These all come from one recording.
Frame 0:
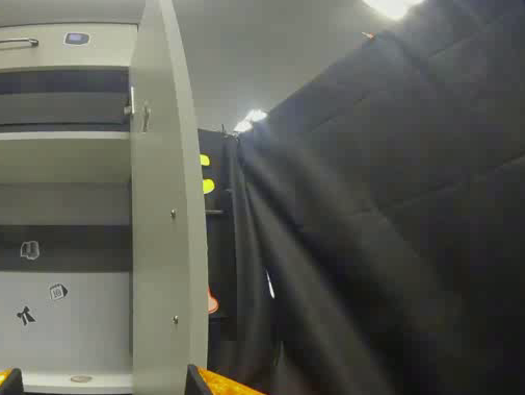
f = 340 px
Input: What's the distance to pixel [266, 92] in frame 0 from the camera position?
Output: 179.2cm
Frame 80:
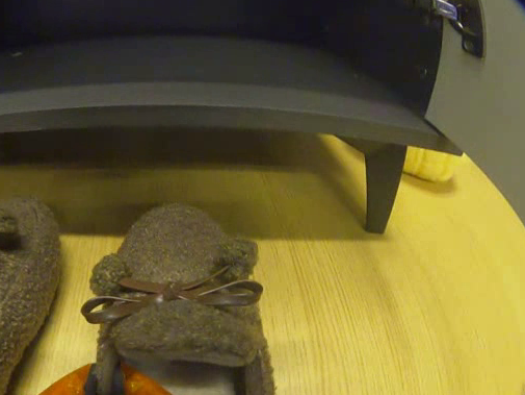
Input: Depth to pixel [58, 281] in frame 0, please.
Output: 60.3cm
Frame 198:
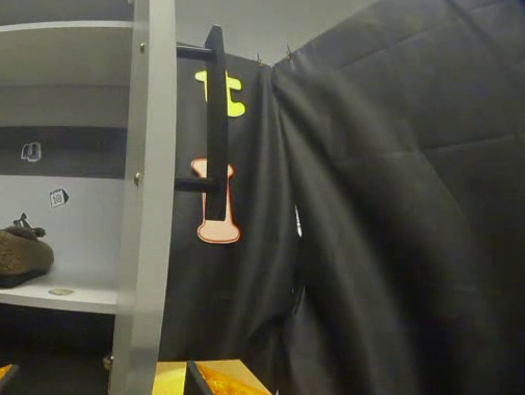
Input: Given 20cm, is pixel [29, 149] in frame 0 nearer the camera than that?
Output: no
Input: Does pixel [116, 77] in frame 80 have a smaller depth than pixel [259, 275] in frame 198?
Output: yes
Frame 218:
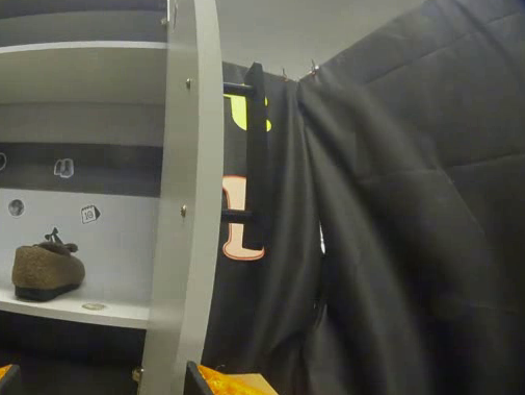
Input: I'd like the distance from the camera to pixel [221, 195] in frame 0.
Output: 148.9cm
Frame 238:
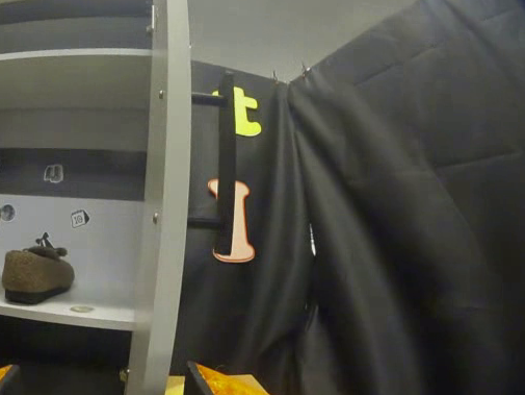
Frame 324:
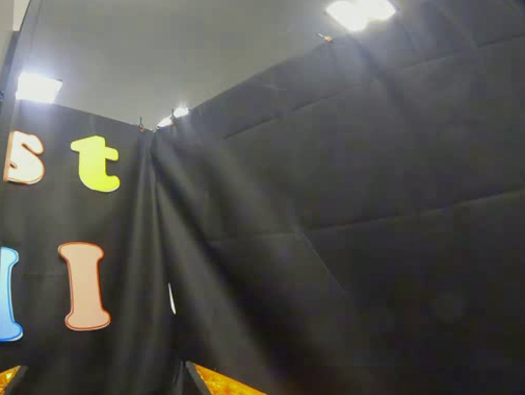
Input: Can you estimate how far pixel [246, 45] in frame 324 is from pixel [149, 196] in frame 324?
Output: 112.2cm
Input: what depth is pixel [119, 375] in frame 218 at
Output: 49.4cm
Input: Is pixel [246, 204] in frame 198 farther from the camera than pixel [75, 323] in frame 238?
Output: yes
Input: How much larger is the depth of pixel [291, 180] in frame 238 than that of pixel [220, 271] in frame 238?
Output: 22.8cm
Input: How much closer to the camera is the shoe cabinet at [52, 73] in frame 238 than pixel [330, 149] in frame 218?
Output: 83.2cm
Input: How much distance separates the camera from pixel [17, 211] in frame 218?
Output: 57.3cm
